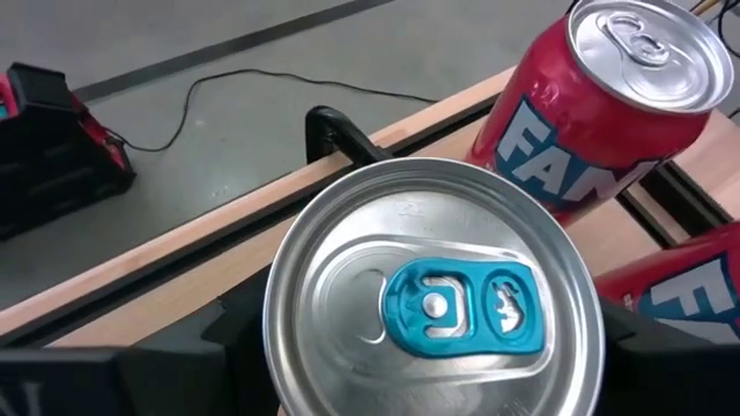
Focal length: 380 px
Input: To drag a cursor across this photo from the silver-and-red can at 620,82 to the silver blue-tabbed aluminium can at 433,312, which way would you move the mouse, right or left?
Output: Left
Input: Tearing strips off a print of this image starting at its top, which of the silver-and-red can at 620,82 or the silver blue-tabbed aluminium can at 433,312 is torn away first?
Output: The silver-and-red can
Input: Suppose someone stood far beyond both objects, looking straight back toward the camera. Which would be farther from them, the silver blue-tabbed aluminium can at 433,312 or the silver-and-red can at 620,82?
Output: The silver blue-tabbed aluminium can
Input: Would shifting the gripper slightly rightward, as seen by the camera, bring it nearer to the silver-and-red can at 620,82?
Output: Yes
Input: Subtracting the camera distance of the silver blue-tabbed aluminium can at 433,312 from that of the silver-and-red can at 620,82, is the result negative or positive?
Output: Positive
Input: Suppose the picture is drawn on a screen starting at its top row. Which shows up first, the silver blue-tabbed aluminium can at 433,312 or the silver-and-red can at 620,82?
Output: The silver-and-red can
